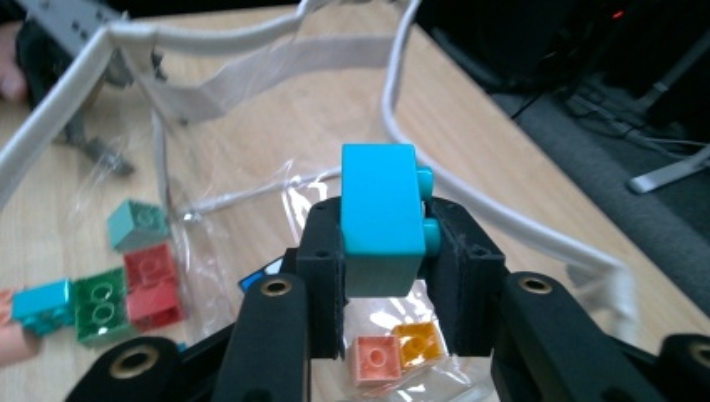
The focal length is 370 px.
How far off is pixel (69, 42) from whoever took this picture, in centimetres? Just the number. 26.5
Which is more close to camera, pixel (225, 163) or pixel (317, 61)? pixel (317, 61)
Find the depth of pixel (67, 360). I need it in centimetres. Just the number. 25.0
